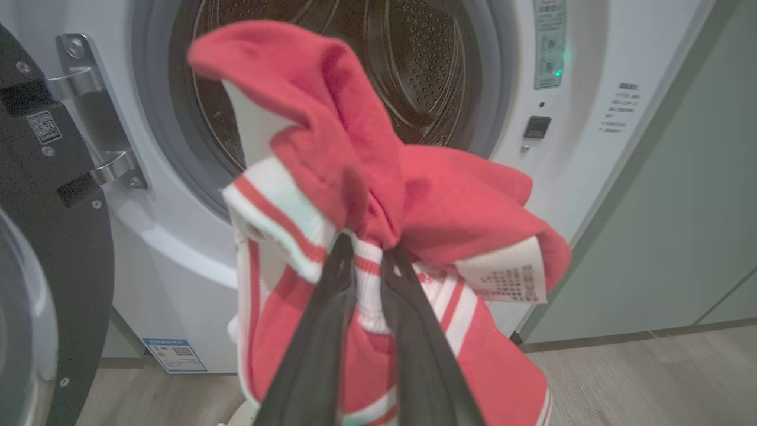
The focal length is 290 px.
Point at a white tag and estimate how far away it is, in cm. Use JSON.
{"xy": [503, 273], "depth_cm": 9.6}
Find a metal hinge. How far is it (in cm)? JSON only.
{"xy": [80, 87], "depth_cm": 21.5}
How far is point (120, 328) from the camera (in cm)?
42.0
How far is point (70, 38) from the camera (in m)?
0.204
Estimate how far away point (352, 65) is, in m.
0.080
